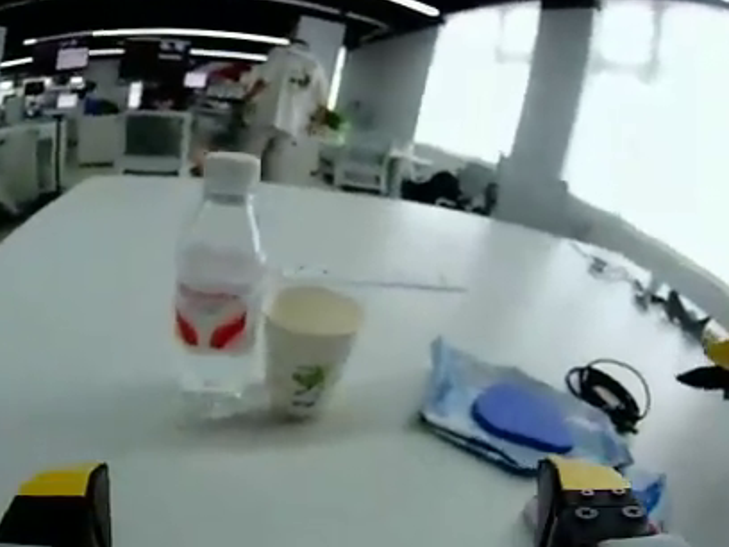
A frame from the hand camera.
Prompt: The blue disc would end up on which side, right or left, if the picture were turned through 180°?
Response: left

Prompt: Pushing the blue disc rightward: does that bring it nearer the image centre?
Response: no

